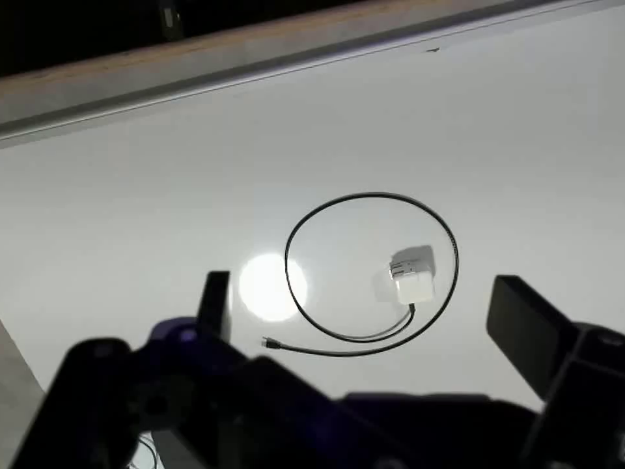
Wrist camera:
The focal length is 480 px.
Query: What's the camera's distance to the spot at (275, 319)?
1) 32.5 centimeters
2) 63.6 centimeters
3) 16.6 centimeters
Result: 2) 63.6 centimeters
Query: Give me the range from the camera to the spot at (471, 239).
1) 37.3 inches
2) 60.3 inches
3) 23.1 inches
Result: 3) 23.1 inches
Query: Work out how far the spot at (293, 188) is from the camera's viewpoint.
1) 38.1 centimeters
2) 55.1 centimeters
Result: 2) 55.1 centimeters
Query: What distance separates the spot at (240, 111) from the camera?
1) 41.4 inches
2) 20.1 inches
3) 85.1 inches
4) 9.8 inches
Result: 2) 20.1 inches
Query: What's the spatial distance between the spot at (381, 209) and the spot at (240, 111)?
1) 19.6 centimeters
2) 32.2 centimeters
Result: 1) 19.6 centimeters
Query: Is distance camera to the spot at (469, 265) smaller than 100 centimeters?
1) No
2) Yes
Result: 2) Yes
